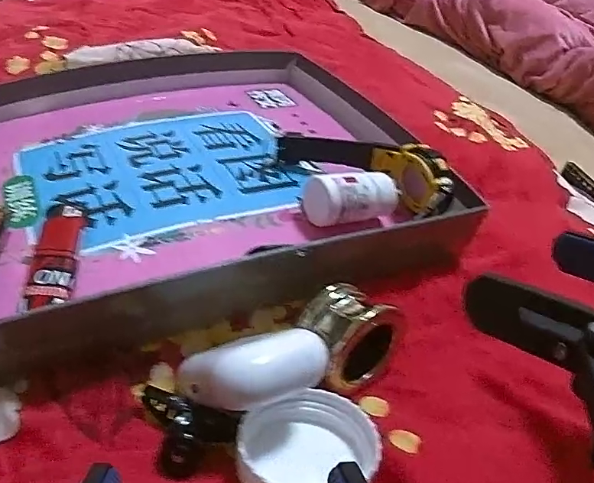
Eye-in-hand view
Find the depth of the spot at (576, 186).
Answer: 0.425 m
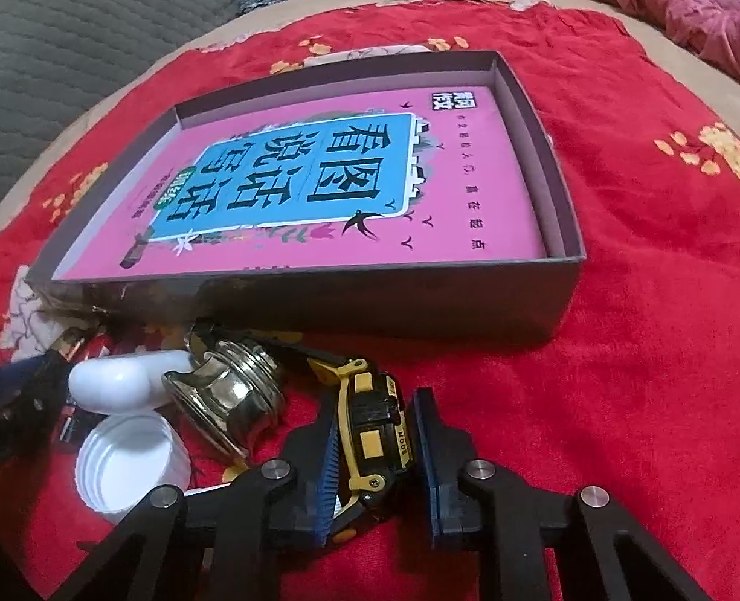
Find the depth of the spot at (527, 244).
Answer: 0.139 m
